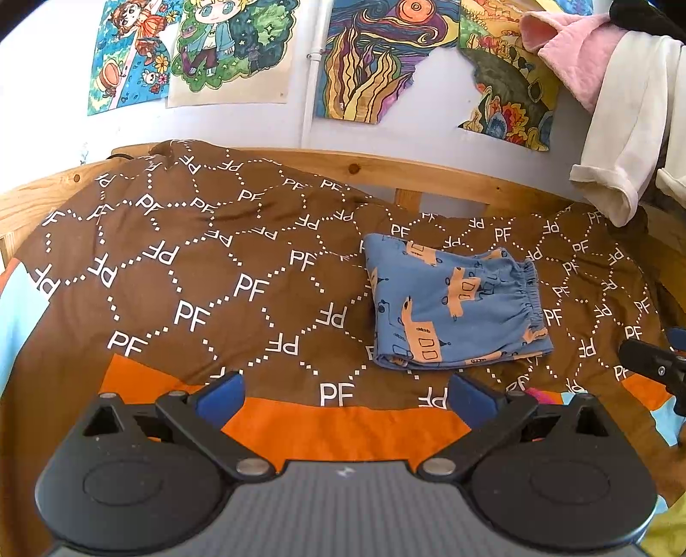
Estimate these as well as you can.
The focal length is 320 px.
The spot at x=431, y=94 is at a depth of 0.523 meters.
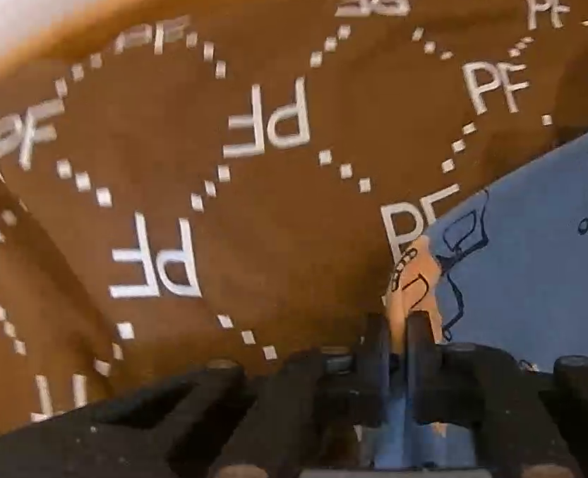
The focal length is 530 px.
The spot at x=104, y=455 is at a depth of 0.070 meters.
